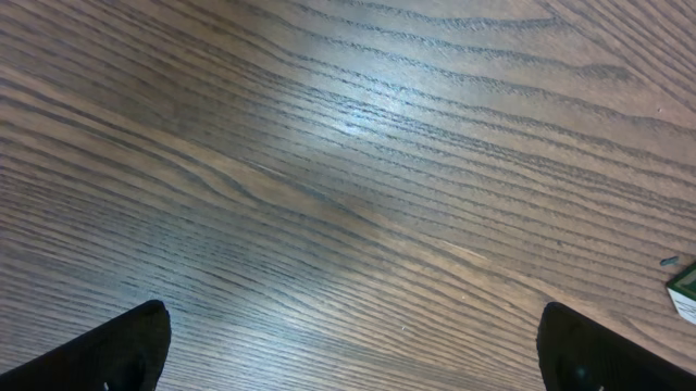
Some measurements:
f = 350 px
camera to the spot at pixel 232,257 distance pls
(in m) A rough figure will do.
Roughly 0.17 m.
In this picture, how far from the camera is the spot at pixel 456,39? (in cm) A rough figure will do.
Roughly 16 cm.
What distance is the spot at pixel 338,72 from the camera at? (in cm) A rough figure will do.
Roughly 15 cm.
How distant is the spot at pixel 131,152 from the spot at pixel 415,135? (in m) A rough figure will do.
Roughly 0.13 m.
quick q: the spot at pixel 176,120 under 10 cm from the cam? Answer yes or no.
No.
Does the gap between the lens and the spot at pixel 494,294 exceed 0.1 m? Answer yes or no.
Yes.
